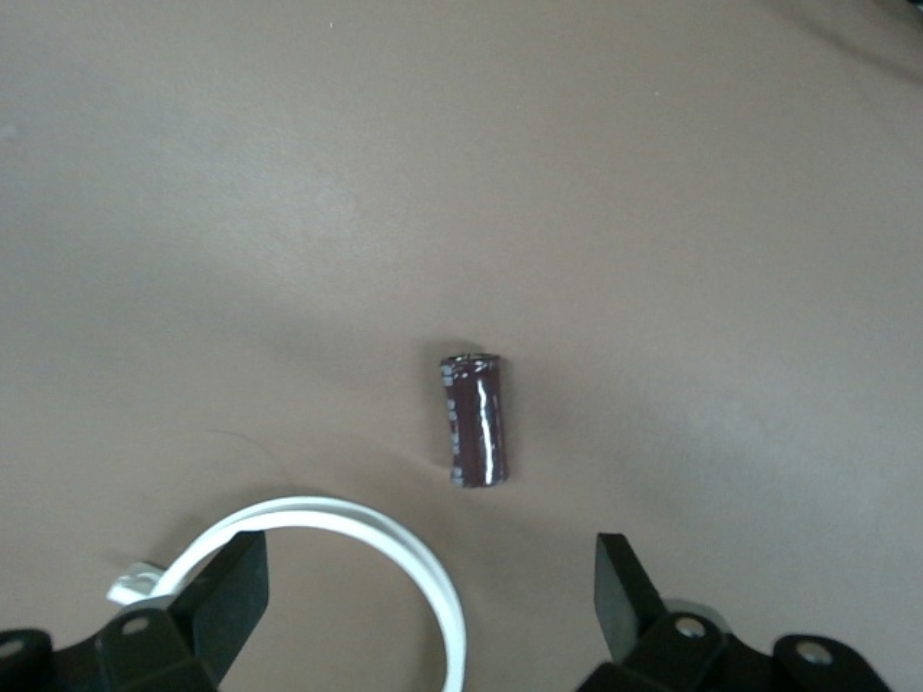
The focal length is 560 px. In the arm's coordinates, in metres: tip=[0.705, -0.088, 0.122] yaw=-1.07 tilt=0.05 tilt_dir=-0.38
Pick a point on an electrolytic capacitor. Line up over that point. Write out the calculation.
Electrolytic capacitor: pixel (475, 418)
Where the gripper would land: (437, 458)
Offset right in the picture ~ 0.019 m
Offset up in the picture ~ 0.025 m
Picture right, in the arm's axes = (cos(yaw), sin(yaw)) = (cos(-1.07), sin(-1.07)) = (0.480, -0.877)
Picture up, in the arm's axes = (-sin(yaw), cos(yaw)) = (0.877, 0.480)
Move = offset right * picture right + offset up * picture up = 0.019 * (0.480, -0.877) + 0.025 * (0.877, 0.480) = (0.031, -0.005) m
New position = tip + move = (0.705, -0.088) + (0.031, -0.005) = (0.736, -0.093) m
Distance to move = sqrt(0.031**2 + (-0.005)**2) = 0.031 m
Lined up already (within 0.02 m)? 0.031 >= 0.02, so no
